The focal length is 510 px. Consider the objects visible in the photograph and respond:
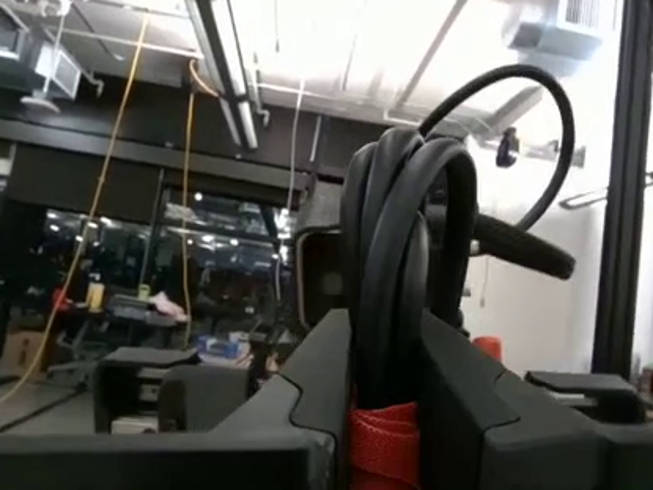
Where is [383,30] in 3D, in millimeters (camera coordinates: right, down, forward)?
(390, -1480, 3505)

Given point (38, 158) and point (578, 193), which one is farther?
point (38, 158)

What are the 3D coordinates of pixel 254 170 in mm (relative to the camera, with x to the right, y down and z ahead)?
(-704, -719, 4943)

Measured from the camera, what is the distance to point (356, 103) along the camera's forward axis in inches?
181.42

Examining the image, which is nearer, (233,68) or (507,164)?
(233,68)

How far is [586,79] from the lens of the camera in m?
3.109

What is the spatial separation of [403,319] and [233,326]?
4.743 metres

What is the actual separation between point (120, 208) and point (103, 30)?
1.567 metres

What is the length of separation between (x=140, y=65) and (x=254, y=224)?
5.924ft

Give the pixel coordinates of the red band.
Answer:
(384, 457)

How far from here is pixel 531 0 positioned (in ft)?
9.080

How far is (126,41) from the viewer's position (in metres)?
4.324

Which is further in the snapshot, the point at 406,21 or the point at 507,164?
the point at 507,164

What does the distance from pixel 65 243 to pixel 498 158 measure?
399.7cm

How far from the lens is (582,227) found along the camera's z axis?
13.631 ft

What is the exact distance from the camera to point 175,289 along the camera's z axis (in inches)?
186.65

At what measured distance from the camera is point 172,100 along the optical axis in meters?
4.978

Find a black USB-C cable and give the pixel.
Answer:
(406,254)

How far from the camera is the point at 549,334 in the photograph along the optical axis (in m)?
4.103
